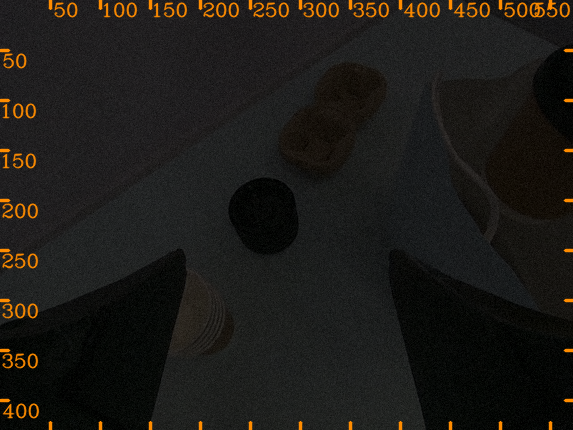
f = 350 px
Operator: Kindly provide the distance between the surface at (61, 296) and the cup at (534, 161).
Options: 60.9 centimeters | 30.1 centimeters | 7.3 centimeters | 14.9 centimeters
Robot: 60.9 centimeters
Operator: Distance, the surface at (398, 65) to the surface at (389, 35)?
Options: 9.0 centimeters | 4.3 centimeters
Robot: 9.0 centimeters
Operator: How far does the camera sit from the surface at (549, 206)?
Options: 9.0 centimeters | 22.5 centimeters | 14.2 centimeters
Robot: 22.5 centimeters
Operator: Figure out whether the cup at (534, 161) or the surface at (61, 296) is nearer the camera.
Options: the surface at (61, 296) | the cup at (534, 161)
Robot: the cup at (534, 161)
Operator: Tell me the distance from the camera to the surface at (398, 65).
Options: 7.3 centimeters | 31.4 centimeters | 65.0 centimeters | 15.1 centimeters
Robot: 65.0 centimeters
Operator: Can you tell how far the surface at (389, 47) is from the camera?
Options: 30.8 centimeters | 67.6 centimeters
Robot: 67.6 centimeters
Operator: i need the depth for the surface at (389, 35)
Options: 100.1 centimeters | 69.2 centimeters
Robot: 69.2 centimeters
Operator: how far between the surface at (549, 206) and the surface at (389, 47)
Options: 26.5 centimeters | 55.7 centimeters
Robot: 55.7 centimeters
